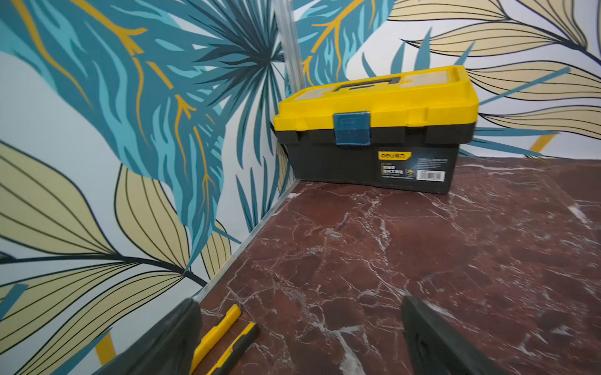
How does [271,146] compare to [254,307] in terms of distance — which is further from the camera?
[271,146]

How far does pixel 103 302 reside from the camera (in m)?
0.27

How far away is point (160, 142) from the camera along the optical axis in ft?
0.99

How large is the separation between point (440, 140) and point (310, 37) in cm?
38.7

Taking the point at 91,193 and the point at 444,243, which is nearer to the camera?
the point at 91,193

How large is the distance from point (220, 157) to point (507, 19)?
0.56 m

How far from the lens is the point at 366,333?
0.23 metres

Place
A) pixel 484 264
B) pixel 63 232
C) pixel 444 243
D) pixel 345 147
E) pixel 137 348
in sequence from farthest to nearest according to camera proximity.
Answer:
pixel 345 147
pixel 444 243
pixel 484 264
pixel 63 232
pixel 137 348

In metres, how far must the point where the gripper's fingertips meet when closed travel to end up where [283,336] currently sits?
0.20

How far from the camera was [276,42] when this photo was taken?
0.51 meters

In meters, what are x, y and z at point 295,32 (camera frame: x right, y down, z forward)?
(-0.011, -0.361, 0.525)

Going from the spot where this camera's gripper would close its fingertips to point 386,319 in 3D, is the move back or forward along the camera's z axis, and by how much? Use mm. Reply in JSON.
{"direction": "forward", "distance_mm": 147}

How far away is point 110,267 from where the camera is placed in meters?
0.27

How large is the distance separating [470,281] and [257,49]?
52.8cm

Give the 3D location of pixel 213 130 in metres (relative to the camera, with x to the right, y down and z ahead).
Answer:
(-0.156, -0.094, 0.377)

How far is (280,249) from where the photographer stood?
36.3 centimetres

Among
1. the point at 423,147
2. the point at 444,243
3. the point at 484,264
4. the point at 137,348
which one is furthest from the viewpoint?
the point at 423,147

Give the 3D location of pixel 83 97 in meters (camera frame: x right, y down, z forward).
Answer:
(-0.238, -0.091, 0.230)

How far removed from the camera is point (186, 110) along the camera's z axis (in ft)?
1.08

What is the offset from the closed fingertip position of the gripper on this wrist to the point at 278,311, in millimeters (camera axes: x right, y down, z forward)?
(-29, 104, 181)

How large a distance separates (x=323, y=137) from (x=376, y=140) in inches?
4.02

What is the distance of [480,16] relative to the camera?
379 millimetres

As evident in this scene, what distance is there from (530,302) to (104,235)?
1.621 ft

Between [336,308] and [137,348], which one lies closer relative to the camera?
[137,348]

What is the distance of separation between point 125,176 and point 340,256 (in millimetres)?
315

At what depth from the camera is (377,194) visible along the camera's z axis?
42.7cm

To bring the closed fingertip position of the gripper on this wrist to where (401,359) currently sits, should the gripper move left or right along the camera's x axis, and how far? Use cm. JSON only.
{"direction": "right", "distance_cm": 10.1}
